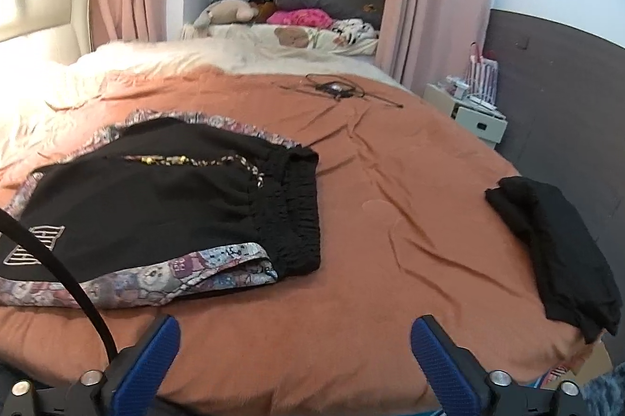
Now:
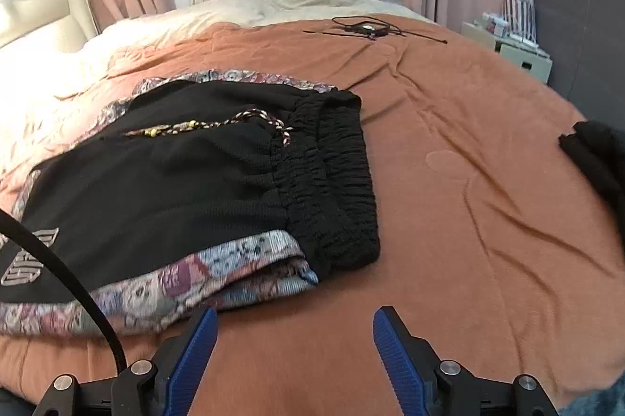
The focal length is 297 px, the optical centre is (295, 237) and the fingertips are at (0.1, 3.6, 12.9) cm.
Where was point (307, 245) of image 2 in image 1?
[271, 254]
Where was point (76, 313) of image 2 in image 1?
[93, 288]
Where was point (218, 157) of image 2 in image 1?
[207, 189]
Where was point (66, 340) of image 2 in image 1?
[75, 312]
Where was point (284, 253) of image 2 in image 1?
[257, 255]
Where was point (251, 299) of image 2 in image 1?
[232, 284]
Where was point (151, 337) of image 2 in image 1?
[155, 308]
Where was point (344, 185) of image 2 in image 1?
[299, 219]
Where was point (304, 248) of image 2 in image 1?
[270, 255]
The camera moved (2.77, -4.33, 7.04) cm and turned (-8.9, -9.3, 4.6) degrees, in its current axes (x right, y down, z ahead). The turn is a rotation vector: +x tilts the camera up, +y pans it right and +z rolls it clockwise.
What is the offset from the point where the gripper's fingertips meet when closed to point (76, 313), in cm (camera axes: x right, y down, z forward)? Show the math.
Match in image 1: (93, 288)
Lens distortion: too large to triangulate
Depth ≈ 19.5 cm
Right of the camera ≈ -18.7 cm
Down from the camera ≈ 6.5 cm
From the fingertips = (right, down, depth) − fingertips = (-18.7, 6.5, 19.5) − (0.1, 3.6, 12.9) = (-18.8, 2.9, 6.6) cm
If I closed now, would that point be between the fingertips? no
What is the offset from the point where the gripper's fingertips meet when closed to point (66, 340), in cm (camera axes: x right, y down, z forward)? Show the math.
Match in image 1: (75, 312)
Lens distortion: too large to triangulate
Depth ≈ 20.8 cm
Right of the camera ≈ -22.1 cm
Down from the camera ≈ 10.0 cm
From the fingertips = (right, down, depth) − fingertips = (-22.1, 10.0, 20.8) − (0.1, 3.6, 12.9) = (-22.2, 6.4, 7.9) cm
If I closed now, would that point be between the fingertips? no
